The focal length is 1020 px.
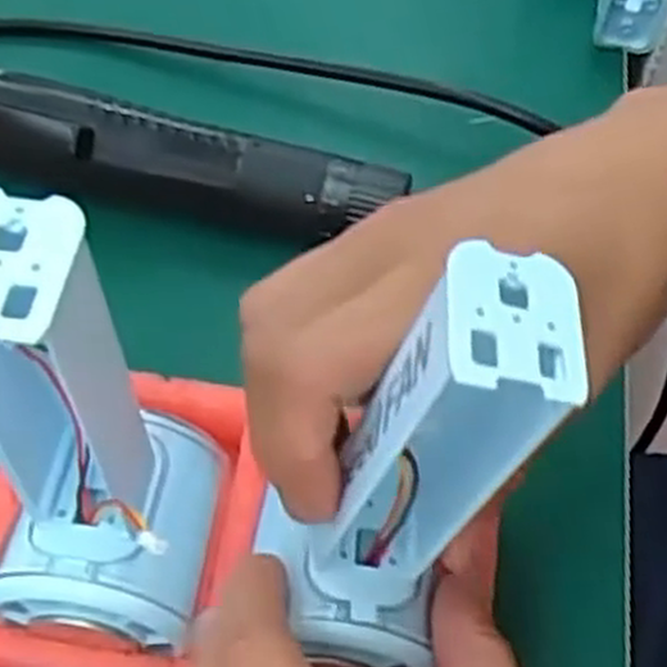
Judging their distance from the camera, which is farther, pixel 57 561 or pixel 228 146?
pixel 228 146

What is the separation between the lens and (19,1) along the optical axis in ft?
1.729

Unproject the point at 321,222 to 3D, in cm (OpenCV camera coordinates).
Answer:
(-0.4, -4.1, 37.4)

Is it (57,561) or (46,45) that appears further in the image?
(46,45)

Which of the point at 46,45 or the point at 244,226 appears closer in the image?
the point at 244,226

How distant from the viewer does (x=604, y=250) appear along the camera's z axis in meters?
0.234

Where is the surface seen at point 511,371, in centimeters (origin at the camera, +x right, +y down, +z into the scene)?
(3.1, 0.7, 17.5)

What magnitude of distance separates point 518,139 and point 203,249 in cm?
14.1

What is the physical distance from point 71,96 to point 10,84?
24mm

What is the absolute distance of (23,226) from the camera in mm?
190

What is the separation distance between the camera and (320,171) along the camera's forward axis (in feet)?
1.227

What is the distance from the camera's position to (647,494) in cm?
48.5

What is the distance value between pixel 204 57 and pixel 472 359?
1.023ft

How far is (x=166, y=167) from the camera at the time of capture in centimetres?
38.4

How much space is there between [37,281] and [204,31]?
0.380m

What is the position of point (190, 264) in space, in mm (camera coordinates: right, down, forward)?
(-55, -26, 394)

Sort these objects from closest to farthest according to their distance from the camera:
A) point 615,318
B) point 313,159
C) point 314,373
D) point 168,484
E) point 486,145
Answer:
1. point 314,373
2. point 615,318
3. point 168,484
4. point 313,159
5. point 486,145

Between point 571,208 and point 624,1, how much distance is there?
25.2 centimetres

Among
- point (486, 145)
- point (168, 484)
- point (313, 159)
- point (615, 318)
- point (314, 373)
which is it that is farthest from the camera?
point (486, 145)

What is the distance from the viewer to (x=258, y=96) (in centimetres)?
45.5

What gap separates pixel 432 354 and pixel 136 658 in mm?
134

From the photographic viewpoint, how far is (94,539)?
0.837 ft

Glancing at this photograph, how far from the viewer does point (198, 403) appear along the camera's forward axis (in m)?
0.312
